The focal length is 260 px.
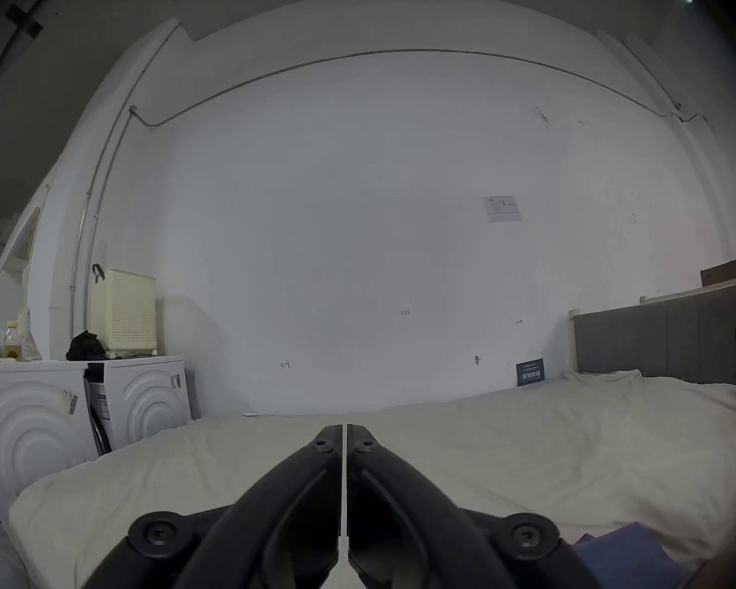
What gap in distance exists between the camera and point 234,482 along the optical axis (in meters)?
0.473

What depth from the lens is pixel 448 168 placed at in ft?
4.624

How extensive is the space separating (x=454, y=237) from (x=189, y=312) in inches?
63.68

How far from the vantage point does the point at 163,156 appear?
1.641m

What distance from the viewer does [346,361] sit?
1258 millimetres

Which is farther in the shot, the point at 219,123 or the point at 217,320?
the point at 219,123

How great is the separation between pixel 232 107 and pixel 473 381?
8.763 feet

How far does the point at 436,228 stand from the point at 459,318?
0.487m

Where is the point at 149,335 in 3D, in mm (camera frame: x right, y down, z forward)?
(-1285, 223, 1165)

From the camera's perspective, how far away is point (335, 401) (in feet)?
4.012

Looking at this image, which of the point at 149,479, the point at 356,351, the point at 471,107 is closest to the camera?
the point at 149,479

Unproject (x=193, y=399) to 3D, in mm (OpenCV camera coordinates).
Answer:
(-1059, 635, 1270)

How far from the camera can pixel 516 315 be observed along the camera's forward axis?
1.245 m

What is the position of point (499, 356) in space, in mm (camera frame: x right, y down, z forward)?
(683, 305, 1216)

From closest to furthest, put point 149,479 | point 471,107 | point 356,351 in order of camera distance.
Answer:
point 149,479 → point 356,351 → point 471,107

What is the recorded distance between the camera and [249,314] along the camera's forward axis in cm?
133.4

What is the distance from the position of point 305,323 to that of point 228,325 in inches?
18.64

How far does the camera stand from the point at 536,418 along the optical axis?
0.685 m

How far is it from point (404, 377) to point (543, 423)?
2.312ft

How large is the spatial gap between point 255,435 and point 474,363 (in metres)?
1.056

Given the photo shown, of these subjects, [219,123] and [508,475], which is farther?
[219,123]

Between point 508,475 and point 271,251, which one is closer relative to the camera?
point 508,475

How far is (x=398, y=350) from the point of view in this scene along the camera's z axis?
1.253m
